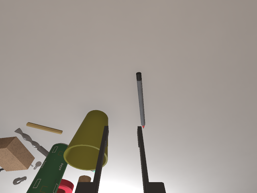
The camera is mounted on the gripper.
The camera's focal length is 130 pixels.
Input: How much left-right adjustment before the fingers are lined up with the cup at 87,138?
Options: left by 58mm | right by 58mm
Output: left by 58mm
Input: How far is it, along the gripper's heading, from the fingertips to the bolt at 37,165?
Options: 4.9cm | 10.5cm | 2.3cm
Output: 10.5cm
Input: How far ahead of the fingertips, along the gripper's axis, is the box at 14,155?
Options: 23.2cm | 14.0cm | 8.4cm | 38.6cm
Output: 8.4cm
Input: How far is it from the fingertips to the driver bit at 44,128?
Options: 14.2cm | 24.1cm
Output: 24.1cm
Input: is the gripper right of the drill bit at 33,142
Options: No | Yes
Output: Yes
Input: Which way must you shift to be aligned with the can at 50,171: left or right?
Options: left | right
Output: left
